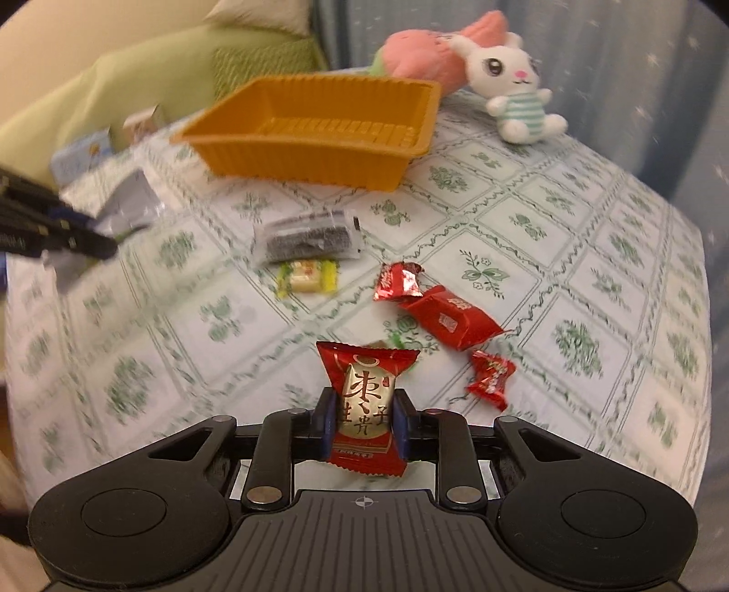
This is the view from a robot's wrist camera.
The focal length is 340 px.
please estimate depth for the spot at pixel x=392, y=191 About 32.1 centimetres.
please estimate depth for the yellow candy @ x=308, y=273 About 24.1 centimetres.
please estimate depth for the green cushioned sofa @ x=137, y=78 About 84.4 centimetres.
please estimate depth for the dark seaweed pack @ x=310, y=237 About 25.3 centimetres.
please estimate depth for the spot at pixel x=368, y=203 About 31.0 centimetres.
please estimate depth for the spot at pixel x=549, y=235 About 29.1 centimetres.
